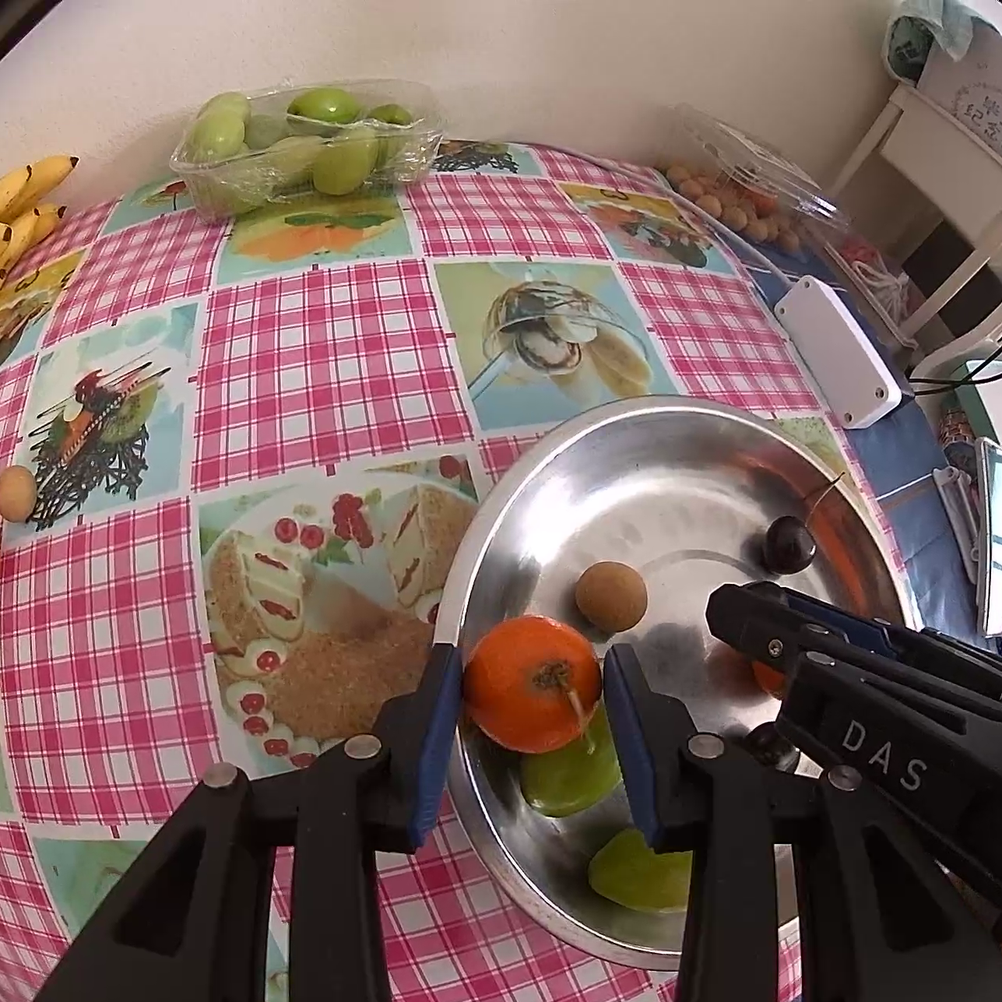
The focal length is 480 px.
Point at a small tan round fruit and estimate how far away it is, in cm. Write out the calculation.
Pixel: (610, 595)
Opposite edges: (584, 572), (640, 619)
Size in pixels = √((640 - 584)² + (619 - 572)²) = 73 px
True size ≈ 2.7 cm
Distance from the camera = focal length × true size / size in pixels = 480 × 2.7 / 73 = 17.8 cm
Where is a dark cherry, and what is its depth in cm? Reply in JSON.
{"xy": [788, 539], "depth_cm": 20.2}
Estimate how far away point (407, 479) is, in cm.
18.4
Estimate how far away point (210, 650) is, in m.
0.142
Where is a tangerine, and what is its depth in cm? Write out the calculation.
Pixel: (524, 673)
Opposite edges: (474, 652), (590, 716)
Size in pixels = √((590 - 474)² + (716 - 652)²) = 132 px
True size ≈ 3.3 cm
Distance from the camera = focal length × true size / size in pixels = 480 × 3.3 / 132 = 12.0 cm
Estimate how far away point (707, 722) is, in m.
0.179
